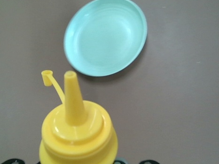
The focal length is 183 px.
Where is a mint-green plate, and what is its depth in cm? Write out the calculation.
Location: (105, 35)
Opposite edges: (73, 68), (136, 4)
Span in the image = √((136 - 73)² + (68 - 4)²) = 90 px
True span ≈ 20.1 cm
Distance from the camera = focal length · true span / span in the image = 183 · 20.1 / 90 = 40.9 cm
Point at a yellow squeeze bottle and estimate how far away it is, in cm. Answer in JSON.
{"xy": [76, 142], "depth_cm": 9.0}
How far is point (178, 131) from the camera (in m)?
0.34
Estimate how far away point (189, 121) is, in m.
0.34
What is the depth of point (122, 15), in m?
0.43
